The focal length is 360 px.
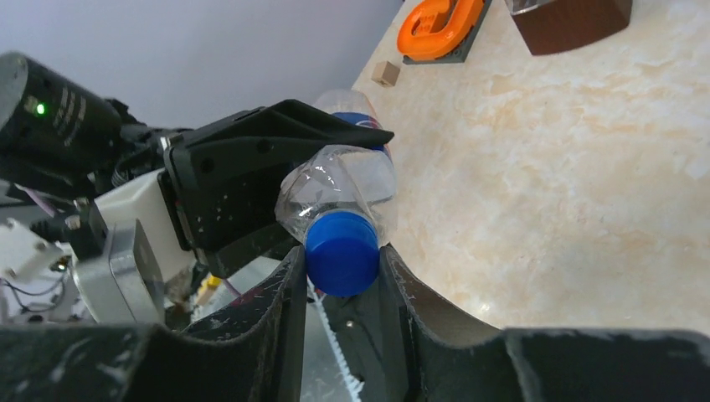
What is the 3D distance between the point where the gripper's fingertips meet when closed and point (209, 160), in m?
0.088

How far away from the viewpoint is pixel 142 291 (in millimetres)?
155

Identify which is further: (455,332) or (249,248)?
(249,248)

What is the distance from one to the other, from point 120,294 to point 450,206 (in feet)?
1.177

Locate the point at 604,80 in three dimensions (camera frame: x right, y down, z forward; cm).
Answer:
(23.6, -11.6, 33.9)

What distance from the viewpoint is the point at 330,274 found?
0.143 metres

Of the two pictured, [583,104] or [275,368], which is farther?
[583,104]

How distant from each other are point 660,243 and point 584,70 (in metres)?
0.184

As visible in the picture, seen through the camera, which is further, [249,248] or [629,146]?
[629,146]

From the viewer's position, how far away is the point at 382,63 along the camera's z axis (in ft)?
1.956

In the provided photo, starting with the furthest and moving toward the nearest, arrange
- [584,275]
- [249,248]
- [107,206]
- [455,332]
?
[584,275], [249,248], [107,206], [455,332]

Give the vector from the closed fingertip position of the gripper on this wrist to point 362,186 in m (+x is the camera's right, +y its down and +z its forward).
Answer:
(0.008, -0.030, 0.047)

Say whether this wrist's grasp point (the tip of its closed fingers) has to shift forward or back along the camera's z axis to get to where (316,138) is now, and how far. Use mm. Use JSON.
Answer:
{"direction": "forward", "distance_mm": 72}

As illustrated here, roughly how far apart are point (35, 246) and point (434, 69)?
514mm

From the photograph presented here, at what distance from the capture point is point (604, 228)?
30.2 cm

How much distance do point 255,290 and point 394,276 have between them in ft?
0.134

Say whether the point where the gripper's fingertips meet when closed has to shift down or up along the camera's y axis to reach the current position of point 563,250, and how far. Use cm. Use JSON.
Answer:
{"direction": "down", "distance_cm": 2.2}

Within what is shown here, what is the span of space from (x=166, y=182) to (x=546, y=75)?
0.387 meters

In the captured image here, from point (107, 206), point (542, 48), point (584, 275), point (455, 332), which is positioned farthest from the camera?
point (542, 48)

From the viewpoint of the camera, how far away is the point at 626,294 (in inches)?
10.90

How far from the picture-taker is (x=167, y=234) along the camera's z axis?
19.3cm

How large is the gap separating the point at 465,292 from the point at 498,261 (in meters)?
0.050

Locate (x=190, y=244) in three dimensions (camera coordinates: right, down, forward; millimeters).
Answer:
(-93, 23, 204)

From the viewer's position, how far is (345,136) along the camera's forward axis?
22.3cm

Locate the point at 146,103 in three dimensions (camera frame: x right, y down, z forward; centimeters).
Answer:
(-37.4, -17.9, 64.4)

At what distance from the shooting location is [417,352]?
0.072 metres

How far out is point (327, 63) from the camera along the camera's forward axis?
72.7 cm
